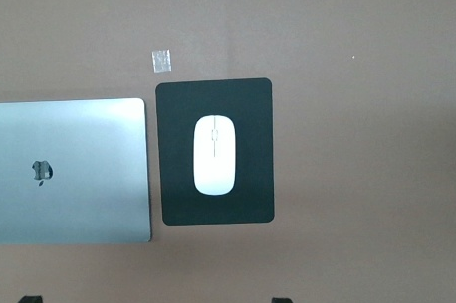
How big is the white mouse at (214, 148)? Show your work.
True span ≈ 11.5 cm
Opposite edges: (214, 115), (214, 195)
Span in the image = 195 - 115 = 80 px
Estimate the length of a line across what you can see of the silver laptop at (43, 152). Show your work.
True span ≈ 20.8 cm
Opposite edges: (42, 102), (47, 242)
Span in the image = √((47 - 42)² + (242 - 102)²) = 140 px
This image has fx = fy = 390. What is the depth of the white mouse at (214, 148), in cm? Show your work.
Depth = focal length × true span / span in the image = 390 × 11.5 / 80 = 56.1 cm
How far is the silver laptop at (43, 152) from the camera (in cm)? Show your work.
Depth = focal length × true span / span in the image = 390 × 20.8 / 140 = 57.9 cm
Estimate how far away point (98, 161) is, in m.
0.556
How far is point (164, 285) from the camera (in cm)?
58.4
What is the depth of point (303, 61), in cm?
53.2
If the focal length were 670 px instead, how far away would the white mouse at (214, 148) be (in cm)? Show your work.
Depth = focal length × true span / span in the image = 670 × 11.5 / 80 = 96.3 cm
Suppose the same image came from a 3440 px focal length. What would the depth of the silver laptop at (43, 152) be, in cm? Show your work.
Depth = focal length × true span / span in the image = 3440 × 20.8 / 140 = 511.1 cm
